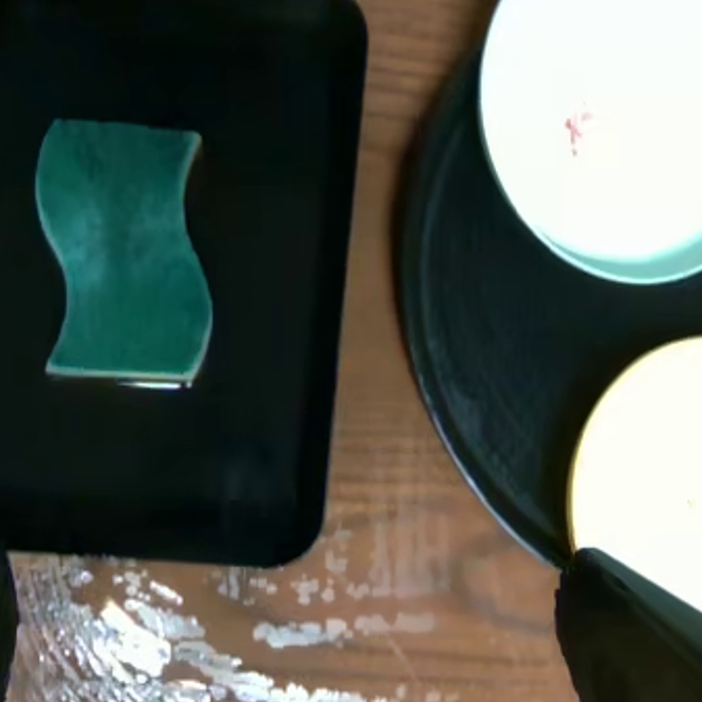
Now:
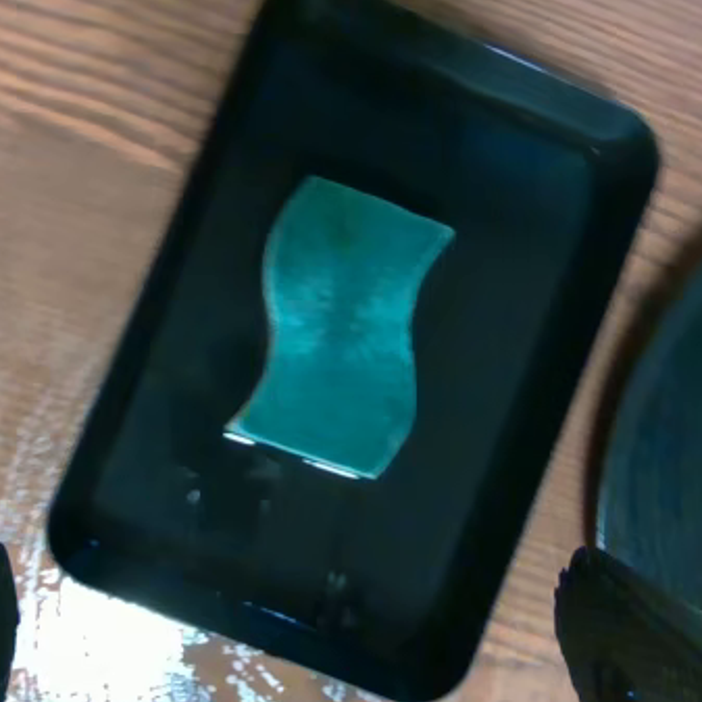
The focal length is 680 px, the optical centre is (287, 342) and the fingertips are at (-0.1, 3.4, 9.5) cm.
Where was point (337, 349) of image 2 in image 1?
[123, 270]
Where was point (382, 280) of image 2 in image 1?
[145, 196]
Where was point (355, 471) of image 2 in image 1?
[171, 377]
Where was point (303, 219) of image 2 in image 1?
[54, 161]
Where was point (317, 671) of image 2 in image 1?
[203, 565]
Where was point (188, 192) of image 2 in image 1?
out of view
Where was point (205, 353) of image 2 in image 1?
[13, 308]
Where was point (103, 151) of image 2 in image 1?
out of view
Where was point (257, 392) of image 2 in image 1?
[63, 330]
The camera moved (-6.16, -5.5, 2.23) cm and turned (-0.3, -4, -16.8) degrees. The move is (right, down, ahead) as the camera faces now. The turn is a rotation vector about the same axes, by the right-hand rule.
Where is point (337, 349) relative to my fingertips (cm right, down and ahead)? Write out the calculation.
Same point in image 1: (123, 270)
Lens distortion: small
Without the rotation = (123, 270) rotated by (0.3, 4, 16.8) degrees = (200, 230)
Parallax in x = 200 - 337 = -137 px
Pixels from centre = 200 - 287 = -87 px
Depth = (focal length * move right - pixels from centre * move ahead) / parallax = (680 * (-6.16) - (-87) * 2.23) / (-137) = (-4188.8 - (-194.01)) / (-137) = -3994.79 / (-137) = 29.2 cm
Right of the camera = (x - centre x) * depth / focal length = (337 - 287) * 29.2 / 680 = 2.1 cm
Down from the camera = (y - centre y) * depth / focal length = (349 - 342) * 29.2 / 680 = 0.3 cm
Offset = (right, down, depth) - fingertips = (2.1, 0.3, 29.2) - (-0.1, 3.4, 9.5) = (2.2, -3.1, 19.7) cm
Is that point where the fingertips would close? no
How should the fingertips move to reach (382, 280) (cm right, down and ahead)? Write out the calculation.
Same point in image 1: (145, 196)
Lens distortion: small
Without the rotation = (145, 196) rotated by (0.3, 4, 16.8) degrees = (241, 166)
Parallax in x = 241 - 382 = -141 px
Pixels from centre = 241 - 287 = -46 px
Depth = (focal length * move right - pixels from centre * move ahead) / parallax = (680 * (-6.16) - (-46) * 2.23) / (-141) = (-4188.8 - (-102.58)) / (-141) = -4086.22 / (-141) = 29.0 cm
Right of the camera = (x - centre x) * depth / focal length = (382 - 287) * 29.0 / 680 = 4.1 cm
Down from the camera = (y - centre y) * depth / focal length = (280 - 342) * 29.0 / 680 = -2.6 cm
Offset = (right, down, depth) - fingertips = (4.1, -2.6, 29.0) - (-0.1, 3.4, 9.5) = (4.2, -6.0, 19.5) cm
Is that point where the fingertips would close? no
